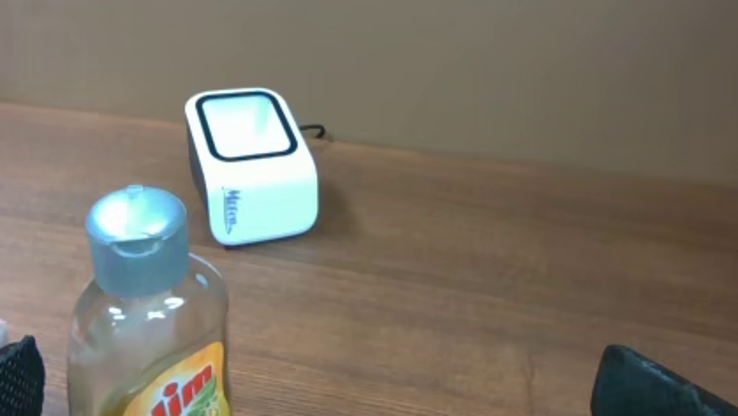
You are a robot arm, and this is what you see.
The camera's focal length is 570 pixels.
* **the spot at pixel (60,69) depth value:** 631 mm
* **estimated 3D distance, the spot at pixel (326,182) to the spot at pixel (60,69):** 357 mm
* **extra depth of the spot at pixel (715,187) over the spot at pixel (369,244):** 145 mm
